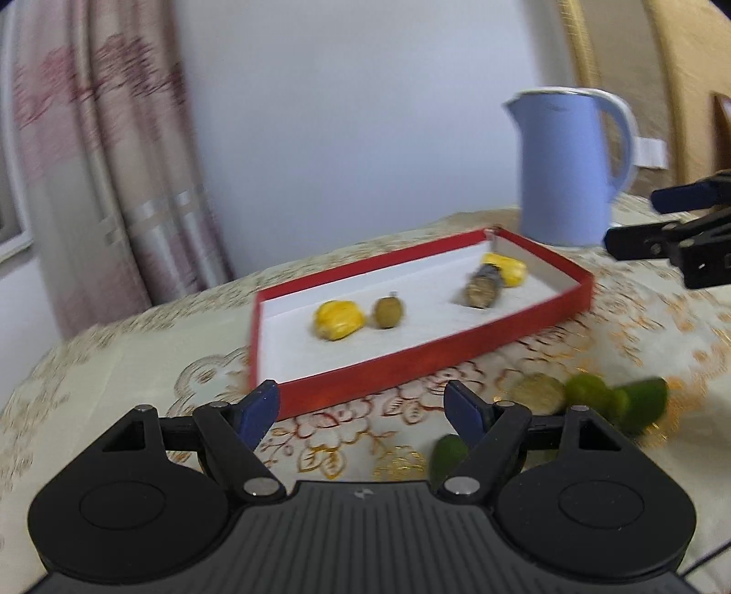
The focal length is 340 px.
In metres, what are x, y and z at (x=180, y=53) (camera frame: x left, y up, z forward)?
(0.681, 0.931, 0.874)

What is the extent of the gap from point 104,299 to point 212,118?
0.761 meters

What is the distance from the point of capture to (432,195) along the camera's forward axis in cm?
105.3

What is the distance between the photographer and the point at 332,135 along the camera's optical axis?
1001mm

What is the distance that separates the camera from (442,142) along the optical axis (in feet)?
3.147

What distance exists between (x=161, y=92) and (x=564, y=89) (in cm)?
102.4

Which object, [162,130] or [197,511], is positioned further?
[162,130]

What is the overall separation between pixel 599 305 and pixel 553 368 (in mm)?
112

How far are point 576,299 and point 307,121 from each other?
1.006 m

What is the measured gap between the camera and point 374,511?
0.054m

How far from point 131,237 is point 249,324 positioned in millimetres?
575

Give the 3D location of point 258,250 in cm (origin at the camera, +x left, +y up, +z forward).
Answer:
(39.2, 20.1, 122.4)

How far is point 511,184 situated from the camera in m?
0.994

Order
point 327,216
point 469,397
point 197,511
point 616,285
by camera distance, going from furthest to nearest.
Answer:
1. point 327,216
2. point 616,285
3. point 469,397
4. point 197,511

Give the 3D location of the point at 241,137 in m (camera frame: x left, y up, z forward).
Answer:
(0.426, 0.581, 1.038)

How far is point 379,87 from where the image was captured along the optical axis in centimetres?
90.0

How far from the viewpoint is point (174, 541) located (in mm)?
41

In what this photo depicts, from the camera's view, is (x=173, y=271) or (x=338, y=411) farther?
(x=173, y=271)

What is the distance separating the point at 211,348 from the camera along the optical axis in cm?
35.5

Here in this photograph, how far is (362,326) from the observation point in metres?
0.331

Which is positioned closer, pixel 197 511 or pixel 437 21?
pixel 197 511

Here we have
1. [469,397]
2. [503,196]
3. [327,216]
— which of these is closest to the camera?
[469,397]

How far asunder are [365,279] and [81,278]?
0.674 metres
